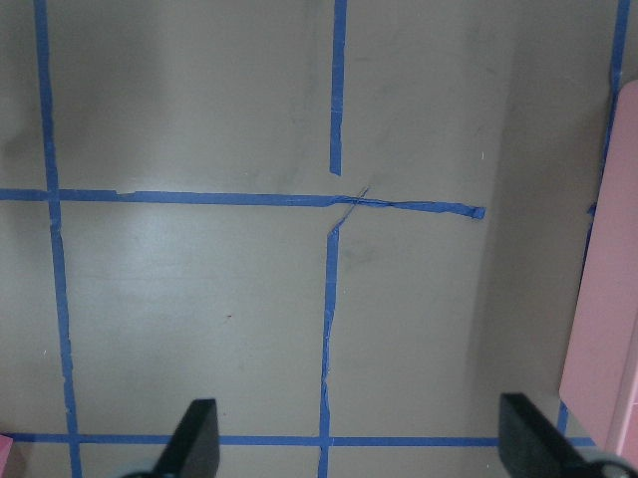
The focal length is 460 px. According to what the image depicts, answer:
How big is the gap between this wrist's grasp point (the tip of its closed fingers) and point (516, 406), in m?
0.053

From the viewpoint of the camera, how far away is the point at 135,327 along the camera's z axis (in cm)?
42.7

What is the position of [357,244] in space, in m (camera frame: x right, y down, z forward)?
(0.033, 0.003, 0.417)

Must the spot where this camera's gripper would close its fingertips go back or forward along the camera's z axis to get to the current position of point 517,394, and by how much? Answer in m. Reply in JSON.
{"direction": "back", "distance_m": 0.019}

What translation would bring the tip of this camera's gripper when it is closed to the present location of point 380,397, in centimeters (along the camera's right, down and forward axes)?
(4.6, 9.4, 28.8)

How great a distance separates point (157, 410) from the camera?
17.50 inches

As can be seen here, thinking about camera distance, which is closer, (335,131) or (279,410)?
(335,131)

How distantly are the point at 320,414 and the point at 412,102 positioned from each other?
0.995ft

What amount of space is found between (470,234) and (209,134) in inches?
9.67

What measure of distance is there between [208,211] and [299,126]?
0.355 ft

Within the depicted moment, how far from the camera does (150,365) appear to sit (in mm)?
435

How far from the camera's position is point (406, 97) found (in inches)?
15.45

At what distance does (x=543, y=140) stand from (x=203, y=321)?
34.4 cm

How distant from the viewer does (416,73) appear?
389 mm

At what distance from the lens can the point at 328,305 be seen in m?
0.428

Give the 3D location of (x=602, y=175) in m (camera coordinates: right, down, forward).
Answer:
(0.251, -0.058, 0.410)

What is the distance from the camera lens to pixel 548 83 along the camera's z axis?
393 mm

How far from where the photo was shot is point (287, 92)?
1.275 feet

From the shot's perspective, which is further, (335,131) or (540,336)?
(540,336)

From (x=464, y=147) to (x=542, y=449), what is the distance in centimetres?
32.3

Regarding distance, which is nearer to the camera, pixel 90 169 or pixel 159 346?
pixel 90 169

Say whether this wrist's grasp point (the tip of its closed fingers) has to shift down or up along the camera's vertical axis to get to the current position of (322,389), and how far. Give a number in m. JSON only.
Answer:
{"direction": "down", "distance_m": 0.086}

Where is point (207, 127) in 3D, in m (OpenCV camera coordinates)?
(-0.095, -0.096, 0.393)

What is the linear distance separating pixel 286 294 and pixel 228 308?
0.055 metres

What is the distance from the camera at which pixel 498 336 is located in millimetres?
439
